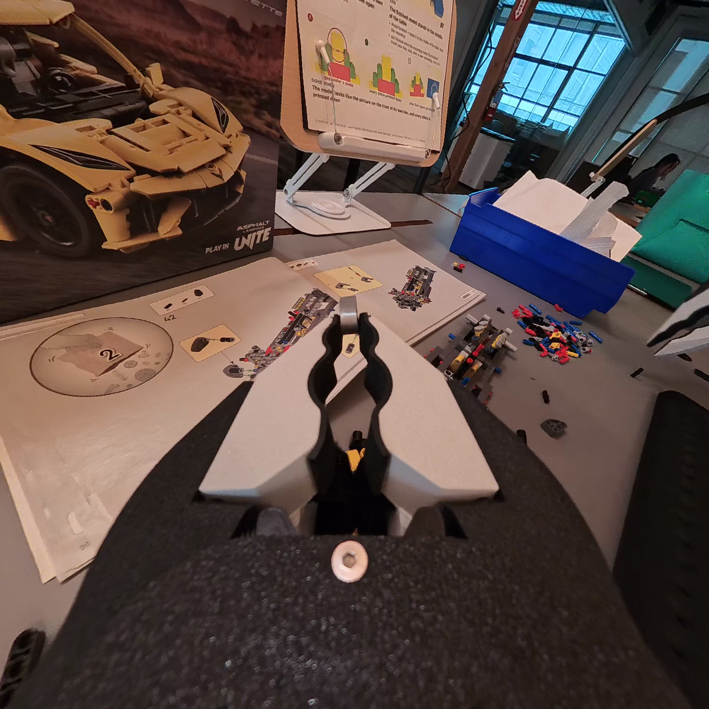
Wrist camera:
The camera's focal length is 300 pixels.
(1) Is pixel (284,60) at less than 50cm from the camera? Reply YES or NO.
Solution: YES.
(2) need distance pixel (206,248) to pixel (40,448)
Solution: Looks like 22.7cm.
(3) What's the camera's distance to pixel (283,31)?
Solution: It's about 26.9cm away.
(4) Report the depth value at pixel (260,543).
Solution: 5.2cm, roughly.
